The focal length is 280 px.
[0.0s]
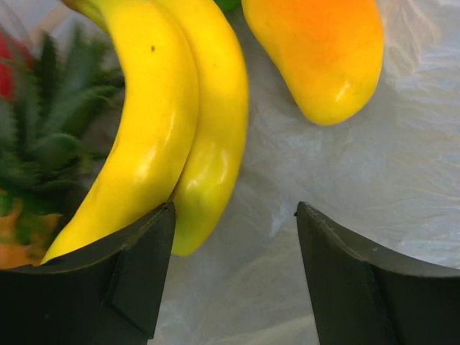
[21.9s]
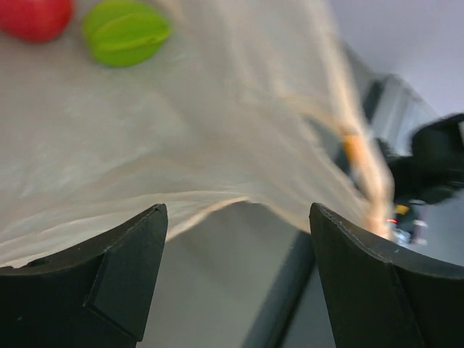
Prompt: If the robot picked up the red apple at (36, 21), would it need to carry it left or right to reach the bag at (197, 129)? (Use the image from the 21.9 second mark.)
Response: right

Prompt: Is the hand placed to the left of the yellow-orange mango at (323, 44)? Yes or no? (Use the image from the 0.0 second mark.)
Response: Yes.

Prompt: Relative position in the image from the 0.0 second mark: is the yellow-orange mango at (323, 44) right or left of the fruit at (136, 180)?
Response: right

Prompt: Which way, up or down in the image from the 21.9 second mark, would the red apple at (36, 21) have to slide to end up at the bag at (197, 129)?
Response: down

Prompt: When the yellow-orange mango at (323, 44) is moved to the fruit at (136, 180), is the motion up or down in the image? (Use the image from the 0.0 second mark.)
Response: down

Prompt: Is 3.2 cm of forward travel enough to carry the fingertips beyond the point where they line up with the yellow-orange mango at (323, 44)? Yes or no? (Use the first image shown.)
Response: No.

